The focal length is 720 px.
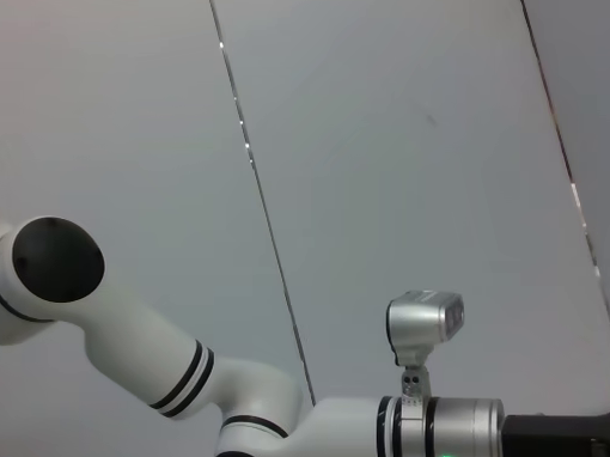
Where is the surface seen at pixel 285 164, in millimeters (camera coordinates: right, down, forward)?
(-25, -81, 913)

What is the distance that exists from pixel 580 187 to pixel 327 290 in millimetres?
362

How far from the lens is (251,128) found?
0.910 m

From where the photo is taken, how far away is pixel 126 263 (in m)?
0.861

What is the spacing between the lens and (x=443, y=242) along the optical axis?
94.3 cm

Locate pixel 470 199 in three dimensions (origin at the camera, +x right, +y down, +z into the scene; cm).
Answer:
(21.8, -3.9, 95.5)

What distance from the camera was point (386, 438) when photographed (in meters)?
0.519

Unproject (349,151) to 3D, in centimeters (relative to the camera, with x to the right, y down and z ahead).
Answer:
(5.8, -9.9, 93.1)

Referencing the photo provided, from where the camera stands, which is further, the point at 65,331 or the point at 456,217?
the point at 456,217

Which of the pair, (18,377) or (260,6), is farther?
(260,6)

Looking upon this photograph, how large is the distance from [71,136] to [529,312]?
62.0cm

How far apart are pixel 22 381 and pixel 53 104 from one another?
0.322 meters

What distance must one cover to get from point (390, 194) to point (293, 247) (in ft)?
0.476

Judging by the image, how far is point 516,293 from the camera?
3.135 ft

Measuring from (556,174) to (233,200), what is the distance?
0.435m

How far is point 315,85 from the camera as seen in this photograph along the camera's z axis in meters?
0.931

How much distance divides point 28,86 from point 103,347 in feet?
1.528

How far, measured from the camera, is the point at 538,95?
98.2 centimetres

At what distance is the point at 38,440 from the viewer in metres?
0.819

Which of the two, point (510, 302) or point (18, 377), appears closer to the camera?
point (18, 377)

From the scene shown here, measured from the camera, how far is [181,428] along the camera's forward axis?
851 millimetres
